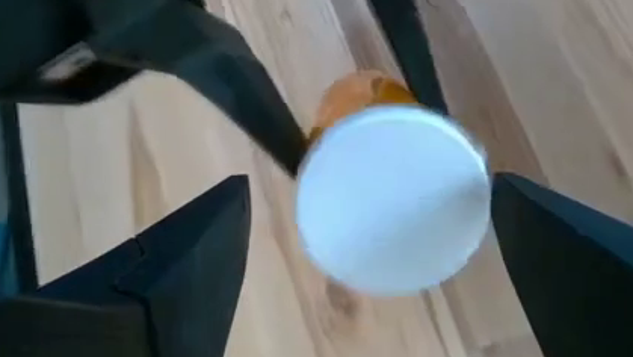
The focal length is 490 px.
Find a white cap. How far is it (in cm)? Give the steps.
Location: (393, 177)
Opposite edges: (296, 200), (488, 200)
Apparent size = 488 − 296 = 192 px
True size ≈ 4.0 cm
Distance = focal length × true size ÷ apparent size = 490 × 4.0 ÷ 192 = 10.2 cm
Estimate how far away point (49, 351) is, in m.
0.042
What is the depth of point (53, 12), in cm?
12.6
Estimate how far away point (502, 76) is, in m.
0.326
